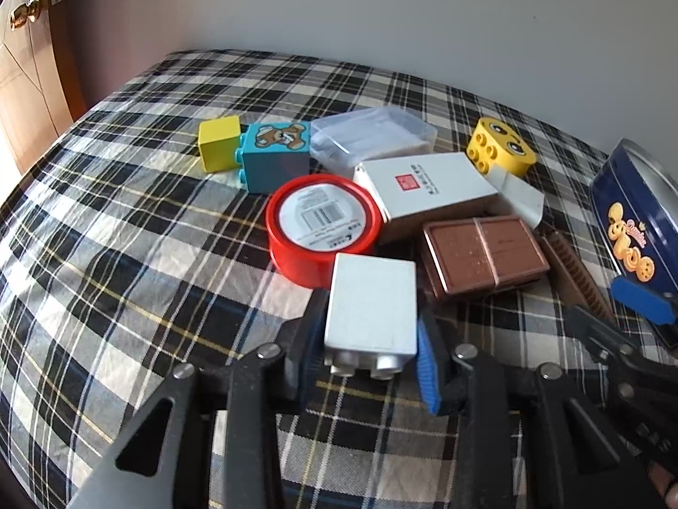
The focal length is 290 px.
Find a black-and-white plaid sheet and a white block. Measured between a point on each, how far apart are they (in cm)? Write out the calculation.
Black-and-white plaid sheet: at (134, 259), depth ~ 12.0 cm
White block: at (371, 322), depth ~ 9.5 cm
Difference in the image plane ~ 13.1 cm
Depth difference = 12.0 - 9.5 = 2.5 cm
Total distance = sqrt(difference in the image plane**2 + depth difference**2) = sqrt(13.1**2 + 2.5**2) = 13.3 cm
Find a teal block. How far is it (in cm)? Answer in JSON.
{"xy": [272, 153], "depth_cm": 14.6}
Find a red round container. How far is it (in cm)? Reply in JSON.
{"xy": [319, 216], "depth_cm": 13.0}
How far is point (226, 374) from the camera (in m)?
0.069
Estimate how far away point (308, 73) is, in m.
0.292
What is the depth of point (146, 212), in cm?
14.0
